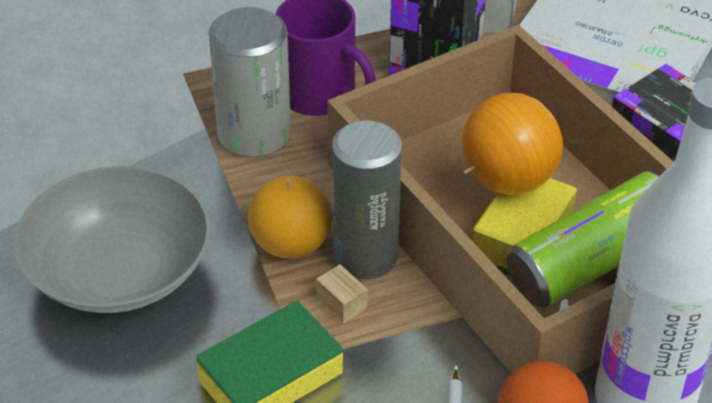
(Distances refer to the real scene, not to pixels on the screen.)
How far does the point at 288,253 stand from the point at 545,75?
0.947ft

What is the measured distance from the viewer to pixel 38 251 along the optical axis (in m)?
1.163

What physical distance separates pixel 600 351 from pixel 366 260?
0.198 meters

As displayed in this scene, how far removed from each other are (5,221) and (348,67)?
1075mm

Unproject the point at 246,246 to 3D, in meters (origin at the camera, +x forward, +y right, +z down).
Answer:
(1.199, -0.092, 0.038)

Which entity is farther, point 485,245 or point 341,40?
point 341,40

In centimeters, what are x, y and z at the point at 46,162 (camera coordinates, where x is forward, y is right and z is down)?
(230.9, -49.8, -6.3)

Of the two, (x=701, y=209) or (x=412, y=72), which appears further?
(x=412, y=72)

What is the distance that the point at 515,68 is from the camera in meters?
1.304

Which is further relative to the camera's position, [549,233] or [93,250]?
[93,250]

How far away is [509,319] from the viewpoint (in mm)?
1073

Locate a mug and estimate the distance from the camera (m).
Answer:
(322, 58), 1.268 m

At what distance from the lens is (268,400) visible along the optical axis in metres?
1.059

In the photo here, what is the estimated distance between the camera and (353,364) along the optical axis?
1.111 meters

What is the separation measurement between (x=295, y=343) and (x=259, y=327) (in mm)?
33

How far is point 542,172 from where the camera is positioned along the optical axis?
1.139 m

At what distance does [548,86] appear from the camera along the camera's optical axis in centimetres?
126.7

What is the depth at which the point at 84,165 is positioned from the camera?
230.4 cm
